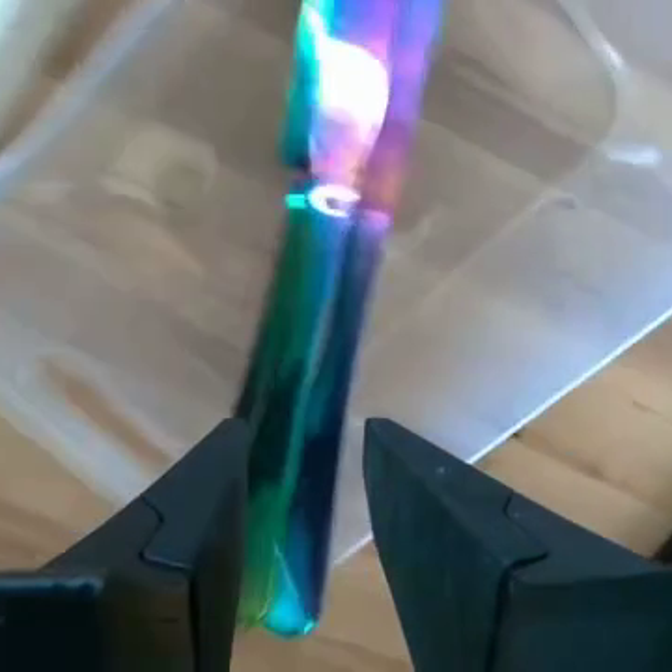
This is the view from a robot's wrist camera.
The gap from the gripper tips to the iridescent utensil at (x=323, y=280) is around 5.5 cm.
